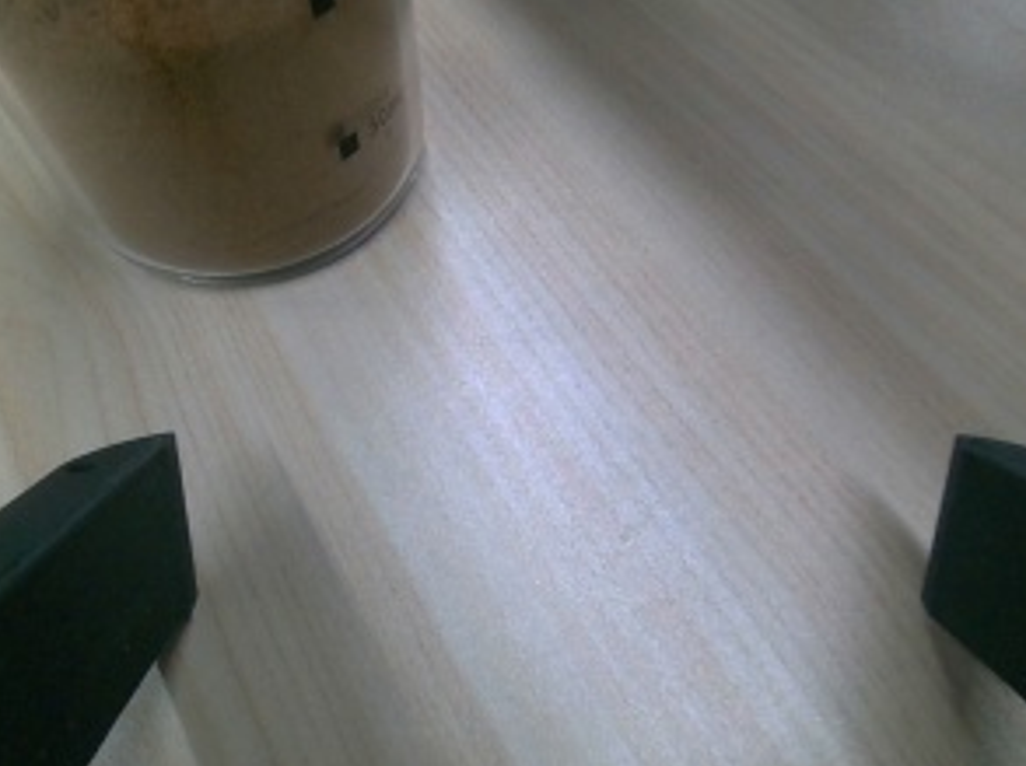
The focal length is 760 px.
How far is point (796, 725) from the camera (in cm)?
12.2
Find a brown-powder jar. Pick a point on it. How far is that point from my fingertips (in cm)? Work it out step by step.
Where the fingertips would meet: pixel (549, 471), depth ≈ 11.2 cm
Brown-powder jar: pixel (225, 103), depth ≈ 13.1 cm
Ahead = object depth − fingertip depth = 13.1 − 11.2 = 1.9 cm
Right of the fingertips ≈ -5.4 cm
Down from the fingertips ≈ -6.2 cm
Total distance = √(ahead² + right² + down²) = √(1.9² + (-5.4)² + (-6.2)²) = 8.4 cm
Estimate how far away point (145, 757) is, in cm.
12.3
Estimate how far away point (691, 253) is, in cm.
16.9
